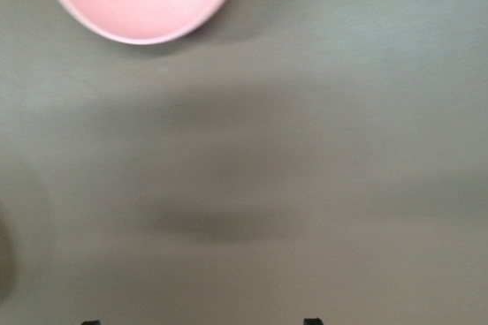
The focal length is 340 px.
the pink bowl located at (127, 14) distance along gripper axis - 10 cm
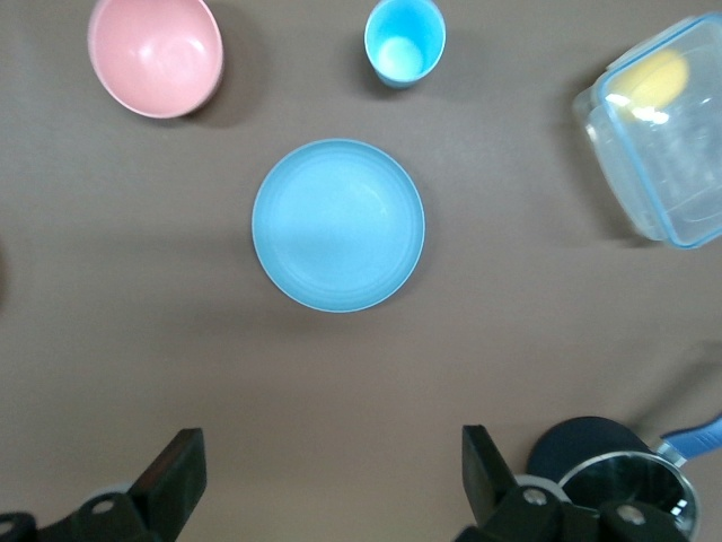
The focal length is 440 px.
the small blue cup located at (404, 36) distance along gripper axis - 34 cm
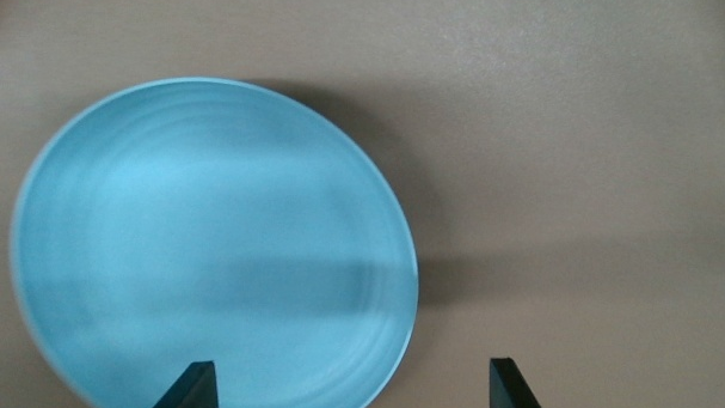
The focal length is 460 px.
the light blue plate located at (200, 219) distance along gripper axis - 8 cm
